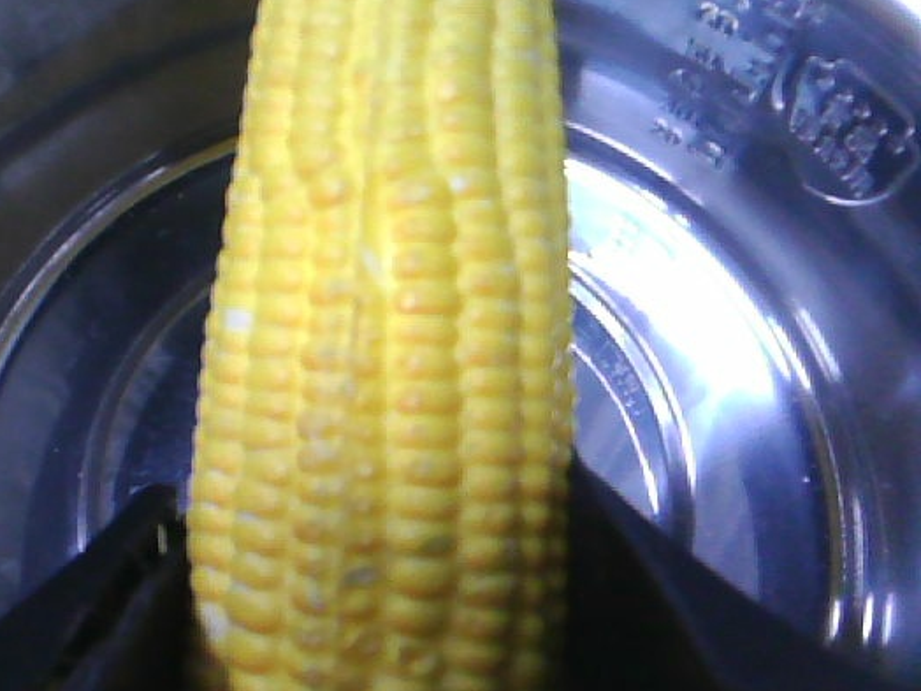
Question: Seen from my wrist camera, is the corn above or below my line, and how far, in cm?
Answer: up 3.9 cm

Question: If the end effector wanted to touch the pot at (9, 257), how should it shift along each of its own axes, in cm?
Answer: left 7.7 cm / up 1.5 cm / forward 7.9 cm

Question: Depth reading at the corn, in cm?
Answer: approx. 9.1 cm

